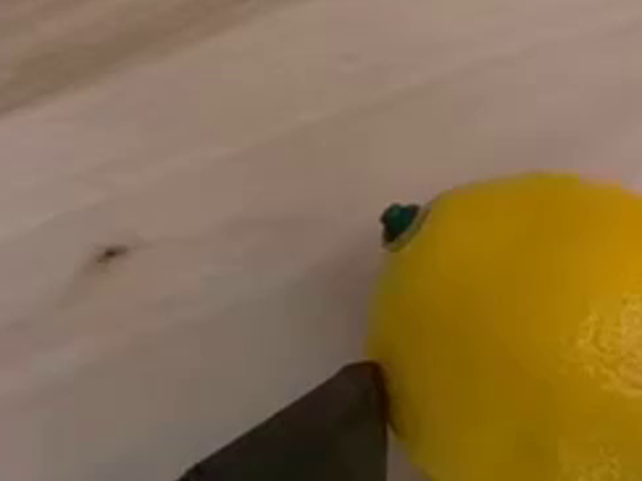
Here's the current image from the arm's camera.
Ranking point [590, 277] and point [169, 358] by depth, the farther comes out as point [169, 358].
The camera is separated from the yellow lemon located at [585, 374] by 9 centimetres.
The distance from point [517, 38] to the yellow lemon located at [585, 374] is 9 centimetres.
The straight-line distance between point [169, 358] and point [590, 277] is 7 centimetres.
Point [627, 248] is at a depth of 10 centimetres.
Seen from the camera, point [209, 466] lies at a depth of 8 centimetres.
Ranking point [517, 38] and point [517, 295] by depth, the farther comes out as point [517, 38].
